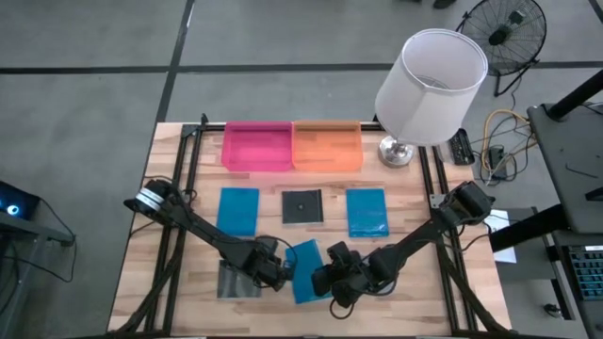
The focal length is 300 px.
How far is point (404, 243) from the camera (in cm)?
68.0
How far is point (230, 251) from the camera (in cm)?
71.4
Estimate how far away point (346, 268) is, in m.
0.779
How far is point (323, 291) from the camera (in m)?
0.769
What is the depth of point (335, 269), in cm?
80.0
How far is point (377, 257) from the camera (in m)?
0.701
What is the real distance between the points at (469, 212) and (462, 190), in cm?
5.1
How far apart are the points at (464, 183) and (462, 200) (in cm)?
4.1
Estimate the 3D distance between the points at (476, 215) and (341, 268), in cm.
34.7
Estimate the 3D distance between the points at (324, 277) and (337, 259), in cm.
5.7
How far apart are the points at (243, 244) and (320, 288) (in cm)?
22.9
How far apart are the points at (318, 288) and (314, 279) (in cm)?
2.6
